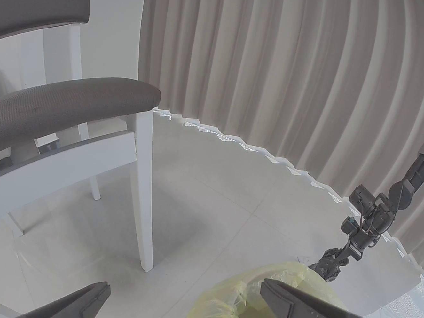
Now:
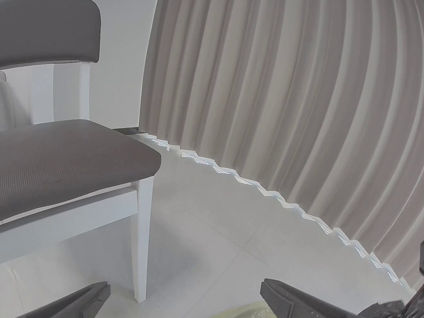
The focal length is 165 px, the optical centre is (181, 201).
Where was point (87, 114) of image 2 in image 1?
[80, 76]
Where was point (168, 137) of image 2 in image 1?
[169, 107]
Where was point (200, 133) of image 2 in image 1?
[202, 101]
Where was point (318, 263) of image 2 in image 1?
[329, 230]
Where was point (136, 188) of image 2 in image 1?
[133, 130]
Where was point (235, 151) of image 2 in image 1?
[240, 117]
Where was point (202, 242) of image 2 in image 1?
[210, 208]
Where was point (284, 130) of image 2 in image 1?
[291, 93]
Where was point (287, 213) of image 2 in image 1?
[296, 180]
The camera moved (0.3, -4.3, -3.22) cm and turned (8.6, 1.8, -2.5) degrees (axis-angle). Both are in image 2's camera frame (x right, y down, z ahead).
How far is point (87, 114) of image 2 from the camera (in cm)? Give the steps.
Same point in image 1: (80, 76)
Lens distortion: too large to triangulate
Depth by eye ≈ 40.6 cm
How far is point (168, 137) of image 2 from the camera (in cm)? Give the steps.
Same point in image 1: (169, 107)
Lens distortion: too large to triangulate
Depth by eye ≈ 172.7 cm
